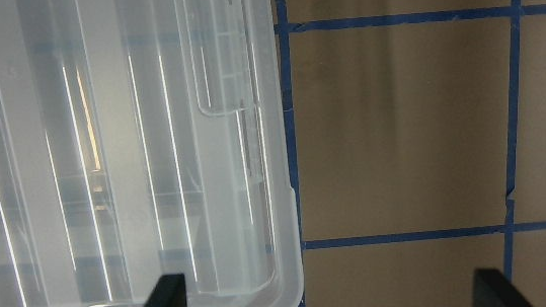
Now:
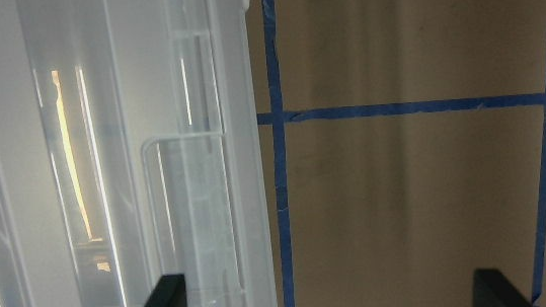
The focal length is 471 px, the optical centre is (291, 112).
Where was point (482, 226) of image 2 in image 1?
[460, 125]
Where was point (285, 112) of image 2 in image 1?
[289, 24]
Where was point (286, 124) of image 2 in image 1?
[290, 34]
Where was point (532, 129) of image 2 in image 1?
[500, 38]
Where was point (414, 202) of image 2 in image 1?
[401, 103]
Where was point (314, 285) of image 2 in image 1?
[316, 178]
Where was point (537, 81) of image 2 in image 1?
out of view
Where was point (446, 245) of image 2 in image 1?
[429, 143]
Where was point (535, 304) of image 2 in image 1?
[509, 198]
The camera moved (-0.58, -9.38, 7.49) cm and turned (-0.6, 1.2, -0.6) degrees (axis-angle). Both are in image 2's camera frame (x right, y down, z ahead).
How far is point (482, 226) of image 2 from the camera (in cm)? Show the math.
In image 1: (460, 125)
Lens distortion: small
Without the rotation = (460, 125) rotated by (0.6, -1.2, 0.6) degrees = (449, 122)
Disparity in y = 122 - 226 = -104 px
Pixels from centre = 122 - 112 = 10 px
Depth = (focal length * move down - pixels from centre * move ahead) / disparity = (471 * (-9.38) - 10 * 7.49) / (-104) = (-4417.98 - 74.9) / (-104) = -4492.88 / (-104) = 43.2 cm
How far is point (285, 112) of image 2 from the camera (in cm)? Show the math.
In image 1: (289, 24)
Lens distortion: small
Without the rotation = (289, 24) rotated by (0.6, -1.2, 0.6) degrees = (280, 19)
Disparity in y = 19 - 112 = -93 px
Pixels from centre = 19 - 112 = -93 px
Depth = (focal length * move down - pixels from centre * move ahead) / disparity = (471 * (-9.38) - (-93) * 7.49) / (-93) = (-4417.98 - (-696.57)) / (-93) = -3721.41 / (-93) = 40.0 cm
